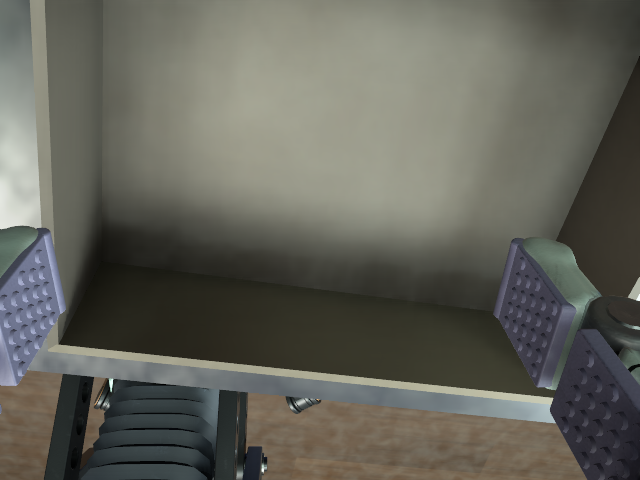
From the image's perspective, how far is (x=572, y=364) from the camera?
4.32 inches

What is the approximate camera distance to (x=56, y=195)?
149mm

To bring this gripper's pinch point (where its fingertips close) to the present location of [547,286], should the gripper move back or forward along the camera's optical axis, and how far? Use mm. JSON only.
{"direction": "back", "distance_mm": 20}

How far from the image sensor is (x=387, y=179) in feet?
0.652

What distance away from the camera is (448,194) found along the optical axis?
0.203 meters

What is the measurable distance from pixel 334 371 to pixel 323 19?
0.354 feet

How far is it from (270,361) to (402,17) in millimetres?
112

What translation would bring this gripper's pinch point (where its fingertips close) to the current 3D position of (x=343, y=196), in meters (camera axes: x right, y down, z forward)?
(0.016, -0.023, 0.061)

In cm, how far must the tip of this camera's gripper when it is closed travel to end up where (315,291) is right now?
8.0

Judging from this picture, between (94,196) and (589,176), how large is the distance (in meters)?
0.167

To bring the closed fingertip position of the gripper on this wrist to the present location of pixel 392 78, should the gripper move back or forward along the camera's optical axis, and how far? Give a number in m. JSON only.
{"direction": "forward", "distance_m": 0.042}

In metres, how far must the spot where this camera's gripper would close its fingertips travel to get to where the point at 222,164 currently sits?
0.067

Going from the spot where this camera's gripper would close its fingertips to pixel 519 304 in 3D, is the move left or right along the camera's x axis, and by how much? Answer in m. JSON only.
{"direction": "right", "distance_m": 0.054}

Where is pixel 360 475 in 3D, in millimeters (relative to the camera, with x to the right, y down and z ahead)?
(121, 706, 1725)

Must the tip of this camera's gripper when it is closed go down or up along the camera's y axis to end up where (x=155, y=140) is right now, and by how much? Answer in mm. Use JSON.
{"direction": "up", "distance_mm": 40}

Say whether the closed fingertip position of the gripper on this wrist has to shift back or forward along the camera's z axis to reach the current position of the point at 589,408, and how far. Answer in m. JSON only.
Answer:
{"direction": "back", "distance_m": 0.037}

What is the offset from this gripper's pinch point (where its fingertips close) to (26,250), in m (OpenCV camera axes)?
(-0.053, -0.005, -0.019)

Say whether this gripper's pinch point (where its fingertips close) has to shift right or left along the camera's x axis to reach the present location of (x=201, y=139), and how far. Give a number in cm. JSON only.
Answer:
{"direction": "left", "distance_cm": 3.1}

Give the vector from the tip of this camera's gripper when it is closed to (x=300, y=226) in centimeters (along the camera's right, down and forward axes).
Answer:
(0.1, -1.2, 6.6)

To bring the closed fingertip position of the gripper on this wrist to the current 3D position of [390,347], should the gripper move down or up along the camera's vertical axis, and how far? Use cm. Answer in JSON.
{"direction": "down", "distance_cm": 3.0}
